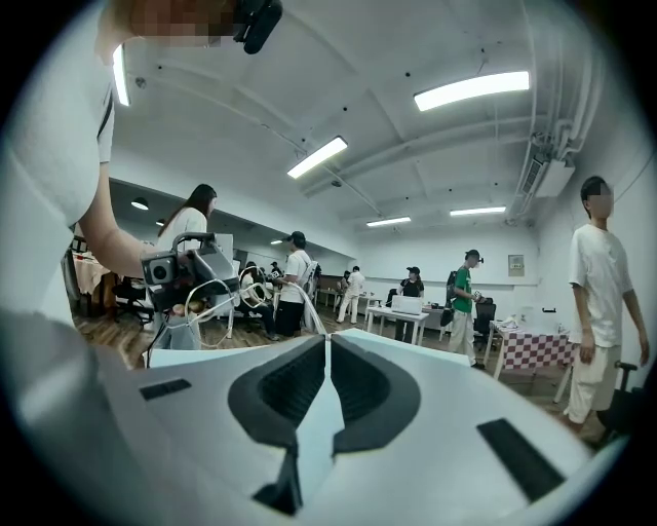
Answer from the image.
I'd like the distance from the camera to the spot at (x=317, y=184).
Around 3.82 metres.
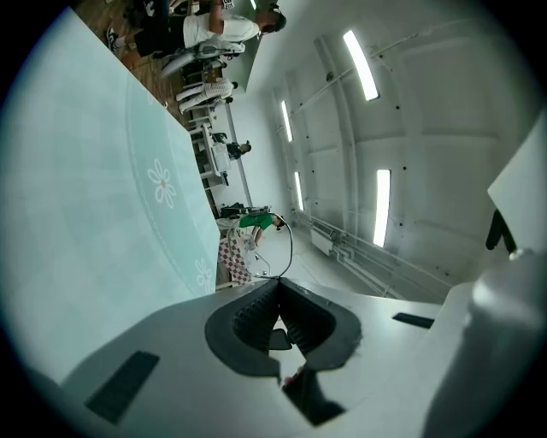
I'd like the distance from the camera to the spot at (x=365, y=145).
Around 2.23 metres.
